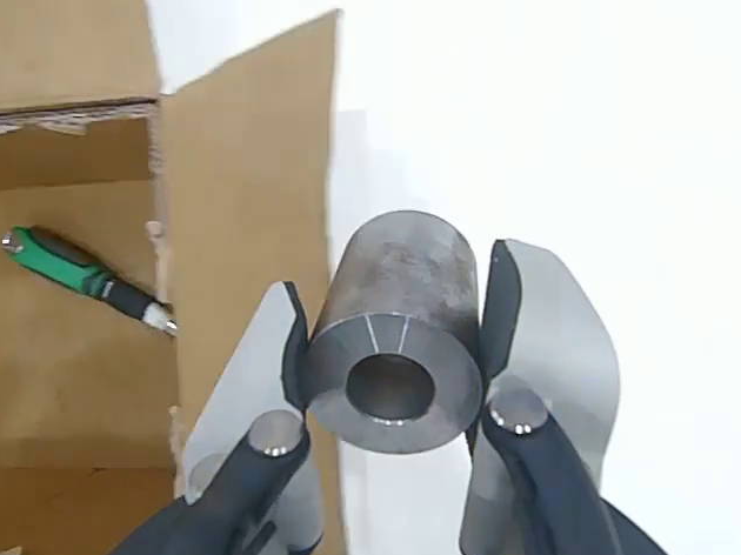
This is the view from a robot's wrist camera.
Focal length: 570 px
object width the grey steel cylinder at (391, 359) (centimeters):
3
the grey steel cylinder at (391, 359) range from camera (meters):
0.12
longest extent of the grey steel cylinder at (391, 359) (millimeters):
54
